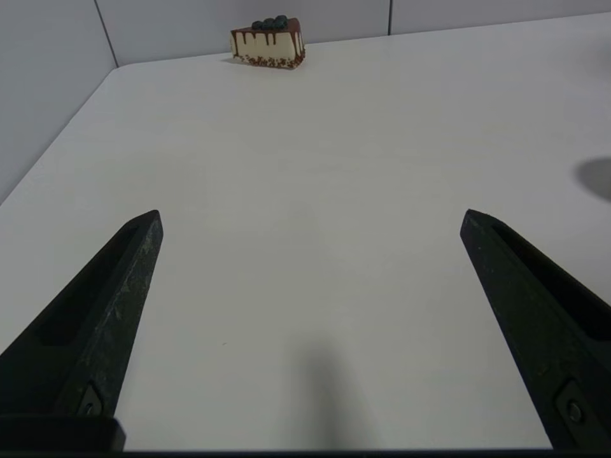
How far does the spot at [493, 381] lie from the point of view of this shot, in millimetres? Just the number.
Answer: 223
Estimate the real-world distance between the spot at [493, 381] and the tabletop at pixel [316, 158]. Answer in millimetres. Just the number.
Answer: 236
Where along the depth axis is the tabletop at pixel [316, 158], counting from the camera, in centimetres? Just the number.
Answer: 38.6
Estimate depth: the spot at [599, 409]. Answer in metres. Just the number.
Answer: 0.081
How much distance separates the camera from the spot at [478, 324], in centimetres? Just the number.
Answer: 24.8
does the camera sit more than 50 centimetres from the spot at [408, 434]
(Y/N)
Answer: N
